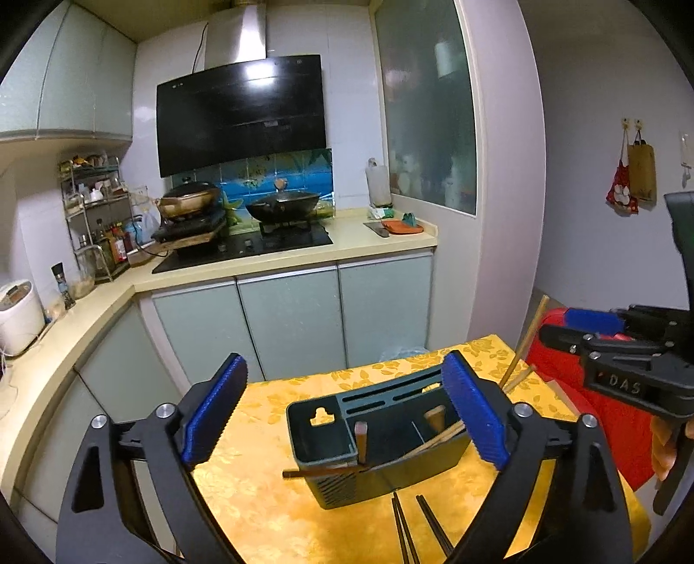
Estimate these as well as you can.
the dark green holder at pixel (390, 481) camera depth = 25.3 cm
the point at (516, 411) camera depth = 6.7 cm
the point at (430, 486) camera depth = 27.8 cm
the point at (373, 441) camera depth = 26.7 cm
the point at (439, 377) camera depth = 27.1 cm
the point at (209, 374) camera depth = 100.0 cm
